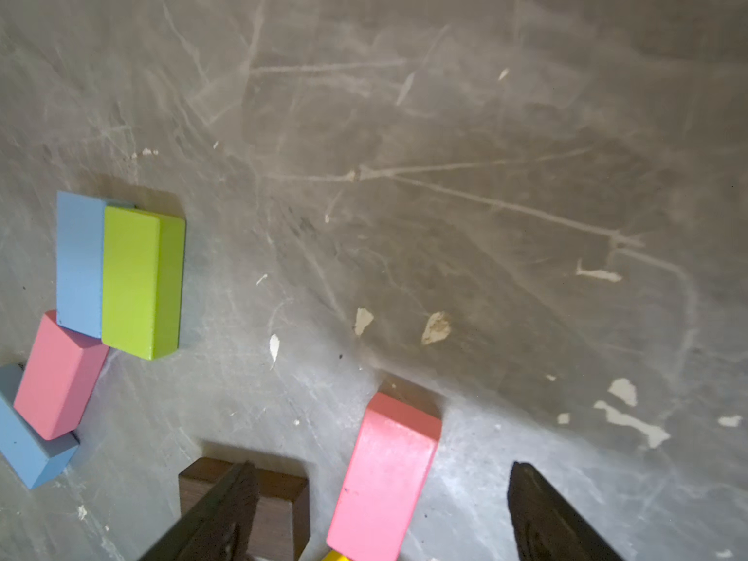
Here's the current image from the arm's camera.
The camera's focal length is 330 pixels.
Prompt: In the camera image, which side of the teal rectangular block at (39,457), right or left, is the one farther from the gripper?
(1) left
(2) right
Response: 1

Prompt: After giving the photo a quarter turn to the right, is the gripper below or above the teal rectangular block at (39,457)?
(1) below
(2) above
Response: 1

